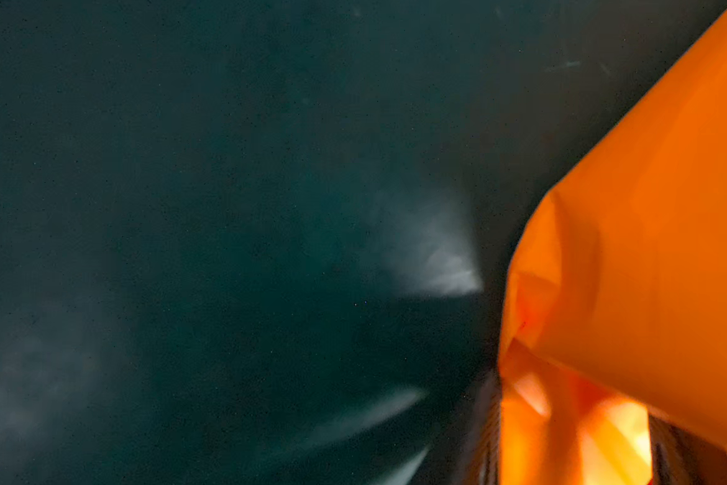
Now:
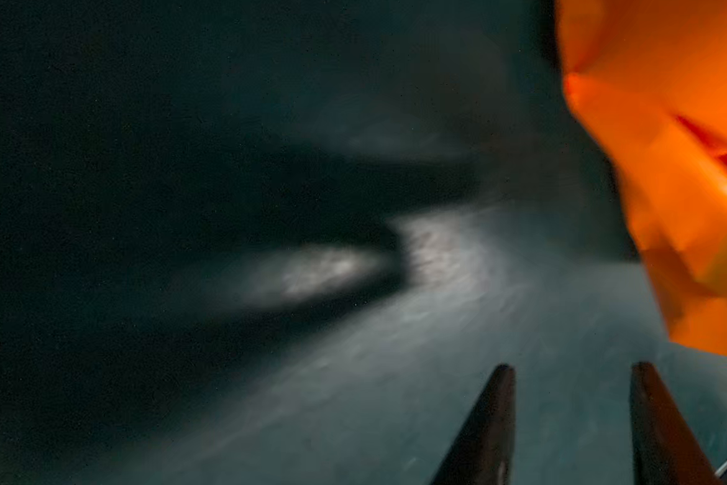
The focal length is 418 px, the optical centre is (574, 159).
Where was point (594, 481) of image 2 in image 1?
out of view
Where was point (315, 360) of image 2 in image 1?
out of view
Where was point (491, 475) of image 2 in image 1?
on the gripper
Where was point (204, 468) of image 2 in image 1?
out of view
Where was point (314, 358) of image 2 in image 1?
out of view
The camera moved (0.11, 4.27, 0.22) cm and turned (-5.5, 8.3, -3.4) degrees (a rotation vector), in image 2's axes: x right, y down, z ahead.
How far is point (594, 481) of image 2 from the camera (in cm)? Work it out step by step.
Same point in image 1: out of view, so can't triangulate
Depth by eye ≈ 20.6 cm
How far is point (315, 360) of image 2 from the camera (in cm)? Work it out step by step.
Same point in image 1: out of view, so can't triangulate
Depth by eye ≈ 9.3 cm
